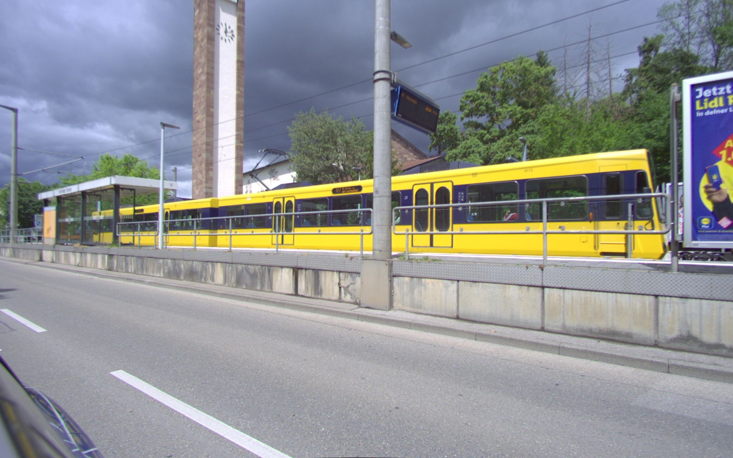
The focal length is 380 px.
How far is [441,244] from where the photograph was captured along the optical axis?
1196 centimetres

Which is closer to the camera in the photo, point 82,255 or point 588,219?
point 588,219

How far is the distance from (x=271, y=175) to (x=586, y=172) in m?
65.8

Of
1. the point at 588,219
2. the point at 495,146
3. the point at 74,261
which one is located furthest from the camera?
the point at 495,146

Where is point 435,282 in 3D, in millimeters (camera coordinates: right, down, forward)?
(1173, 836, 6027)

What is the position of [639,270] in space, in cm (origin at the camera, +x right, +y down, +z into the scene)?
(324, 48, 443)

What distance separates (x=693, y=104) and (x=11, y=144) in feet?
110

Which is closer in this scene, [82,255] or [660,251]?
[660,251]

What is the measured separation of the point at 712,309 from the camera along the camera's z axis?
13.4 feet

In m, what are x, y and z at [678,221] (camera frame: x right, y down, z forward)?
(3.62, -0.07, 4.35)

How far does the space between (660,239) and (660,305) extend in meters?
5.64

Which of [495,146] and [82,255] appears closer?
[82,255]

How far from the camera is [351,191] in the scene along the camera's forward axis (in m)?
14.4

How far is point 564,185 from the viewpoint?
39.7 feet

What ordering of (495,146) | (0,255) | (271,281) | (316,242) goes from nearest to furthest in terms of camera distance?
(271,281), (316,242), (495,146), (0,255)

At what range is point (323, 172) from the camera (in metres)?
24.3

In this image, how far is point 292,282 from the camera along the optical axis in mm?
8103

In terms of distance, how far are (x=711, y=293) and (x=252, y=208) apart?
19671 millimetres

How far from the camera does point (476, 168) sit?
11400mm

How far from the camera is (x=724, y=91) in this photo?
412 centimetres

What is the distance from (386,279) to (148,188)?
12.9m

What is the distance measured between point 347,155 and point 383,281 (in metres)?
19.9

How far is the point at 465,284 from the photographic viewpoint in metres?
5.68
